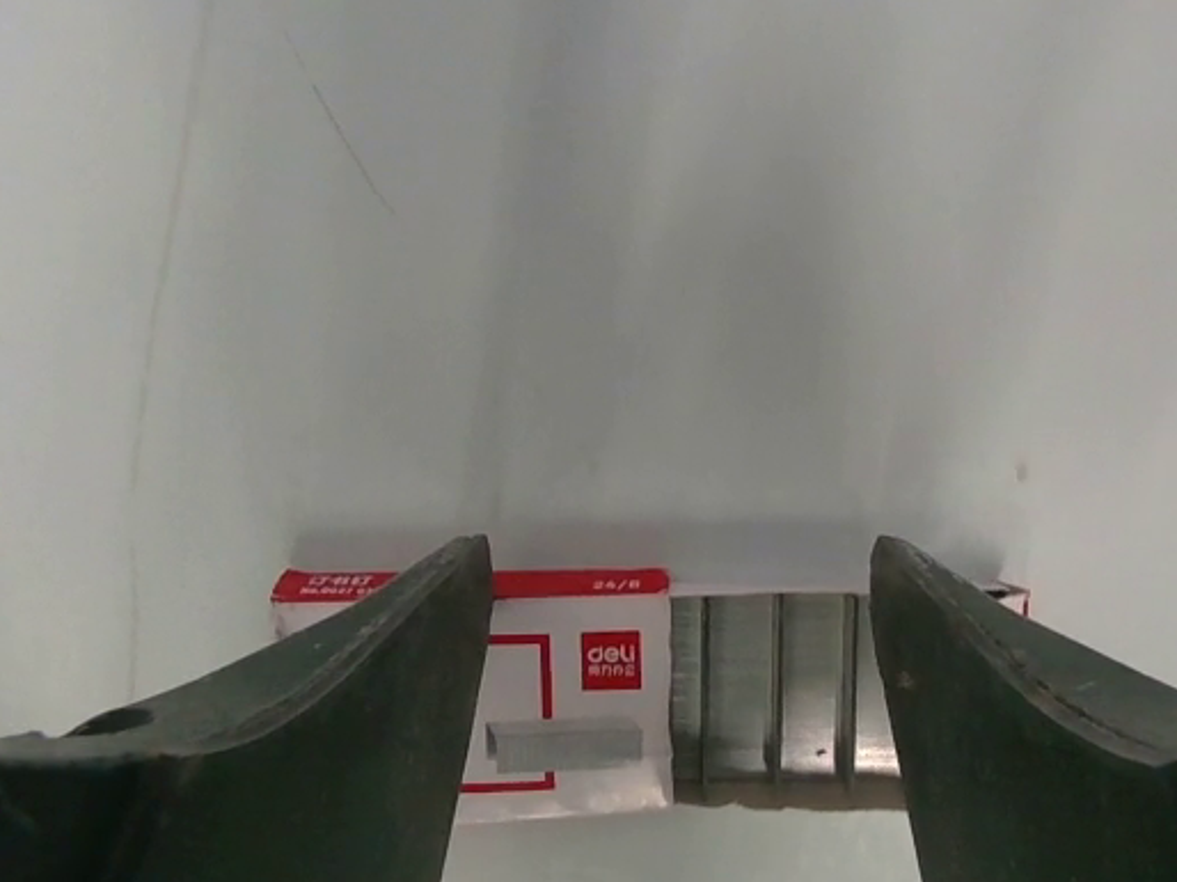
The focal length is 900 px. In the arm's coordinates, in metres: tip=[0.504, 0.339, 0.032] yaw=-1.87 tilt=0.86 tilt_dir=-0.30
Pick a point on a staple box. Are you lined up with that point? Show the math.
Staple box: at (585, 693)
Where the gripper would land if lowered straight down: (679, 552)
Error right in the image: about -0.018 m
Error up in the image: about -0.024 m
Image right, in the arm's axes = (cos(yaw), sin(yaw)) = (cos(-1.87), sin(-1.87)) = (-0.295, -0.956)
Image up, in the arm's axes = (-sin(yaw), cos(yaw)) = (0.956, -0.295)
Move = error right * image right + error up * image up = -0.018 * (-0.295, -0.956) + (-0.024) * (0.956, -0.295) = (-0.018, 0.024) m
New position = tip + move = (0.504, 0.339) + (-0.018, 0.024) = (0.486, 0.363) m
Distance to move = sqrt((-0.018)^2 + 0.024^2) = 0.030 m
Lined up (within 0.02 m)? 0.030 >= 0.02, so no
